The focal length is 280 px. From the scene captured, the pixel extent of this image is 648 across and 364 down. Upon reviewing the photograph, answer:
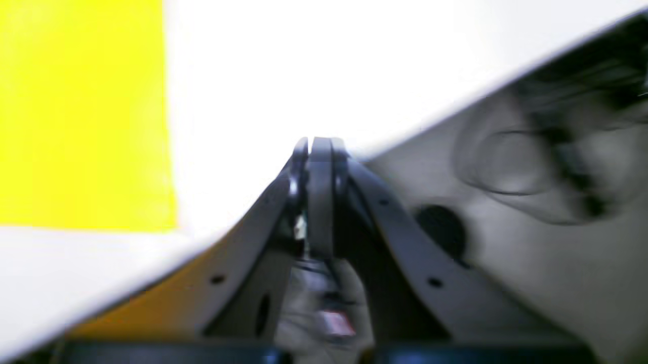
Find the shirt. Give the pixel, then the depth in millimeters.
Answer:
(81, 111), 169 millimeters

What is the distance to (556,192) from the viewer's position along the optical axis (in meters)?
0.804

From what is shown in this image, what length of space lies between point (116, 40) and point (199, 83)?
57 mm

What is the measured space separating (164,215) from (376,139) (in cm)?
13.8

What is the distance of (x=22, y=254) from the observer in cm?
17.8

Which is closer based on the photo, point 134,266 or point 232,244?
point 232,244

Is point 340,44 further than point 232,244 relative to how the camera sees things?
Yes

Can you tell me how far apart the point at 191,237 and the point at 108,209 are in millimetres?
56

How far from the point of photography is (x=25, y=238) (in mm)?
176

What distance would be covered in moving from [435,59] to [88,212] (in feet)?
0.762

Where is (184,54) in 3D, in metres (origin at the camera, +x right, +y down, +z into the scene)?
(-0.084, -0.076, 0.165)

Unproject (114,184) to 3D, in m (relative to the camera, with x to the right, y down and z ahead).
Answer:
(-0.130, 0.001, 0.171)

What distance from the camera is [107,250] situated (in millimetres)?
176

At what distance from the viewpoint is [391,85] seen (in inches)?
6.44

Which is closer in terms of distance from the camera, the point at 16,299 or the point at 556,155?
the point at 16,299

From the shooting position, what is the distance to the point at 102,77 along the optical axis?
0.550ft

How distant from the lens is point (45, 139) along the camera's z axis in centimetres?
17.0

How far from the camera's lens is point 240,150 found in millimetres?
168
